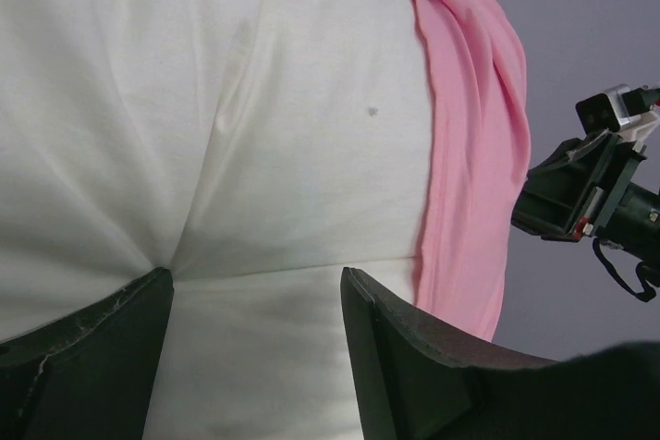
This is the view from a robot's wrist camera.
### Would the hand remain short of the pillowcase seen at column 471, row 139 following a 1.4 inches forward move along its axis? Reply YES or NO.
YES

### Tell me the distance from the camera to the pillow seen at column 158, row 139. Measure in inches. Number only.
4.9

### Is my end effector aligned on the pillowcase seen at column 471, row 139 inside 2 inches? Reply YES or NO.
NO

### gripper axis vs the pillow seen at column 158, row 139: inside 0.9 inches? Reply YES or NO.
NO

